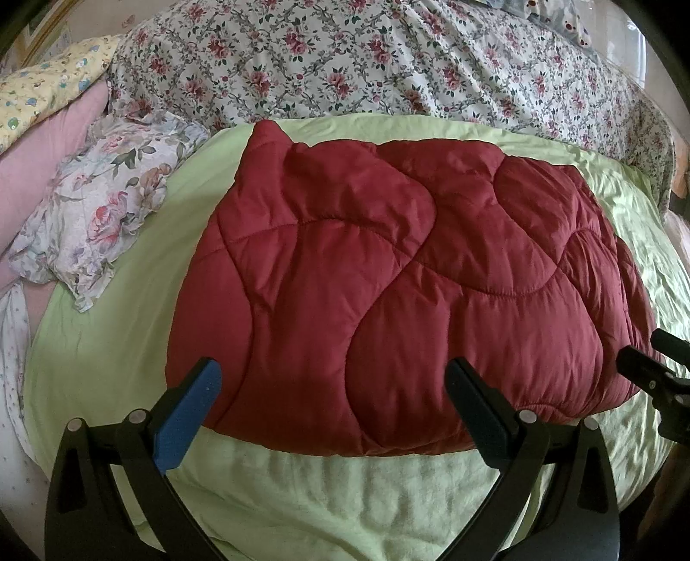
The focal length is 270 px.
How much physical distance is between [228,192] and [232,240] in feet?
0.175

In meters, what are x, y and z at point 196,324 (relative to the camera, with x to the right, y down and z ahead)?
(-0.093, 0.029, 0.165)

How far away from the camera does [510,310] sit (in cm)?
14.0

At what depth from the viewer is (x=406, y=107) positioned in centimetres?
42.1

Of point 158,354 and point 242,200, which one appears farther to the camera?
point 158,354

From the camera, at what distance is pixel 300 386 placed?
0.461 feet

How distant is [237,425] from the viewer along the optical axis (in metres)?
0.145

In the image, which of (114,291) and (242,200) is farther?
(114,291)

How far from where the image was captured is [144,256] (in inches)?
12.73

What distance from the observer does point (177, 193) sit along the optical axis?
38.6 cm

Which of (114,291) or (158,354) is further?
(114,291)

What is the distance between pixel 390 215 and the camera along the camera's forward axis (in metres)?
0.188

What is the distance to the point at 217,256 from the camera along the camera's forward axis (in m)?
0.184

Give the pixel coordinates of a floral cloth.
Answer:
(104, 207)

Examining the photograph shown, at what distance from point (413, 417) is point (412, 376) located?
2.4 centimetres

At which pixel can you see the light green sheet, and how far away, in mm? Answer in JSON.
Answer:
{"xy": [328, 496], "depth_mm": 160}

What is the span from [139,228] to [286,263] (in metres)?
0.353

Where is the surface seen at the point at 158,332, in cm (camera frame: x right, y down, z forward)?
(-19.8, 5.8, 25.2)

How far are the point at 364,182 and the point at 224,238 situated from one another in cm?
11.9

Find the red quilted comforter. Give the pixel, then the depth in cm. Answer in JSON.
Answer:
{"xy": [401, 294], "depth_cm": 16.0}
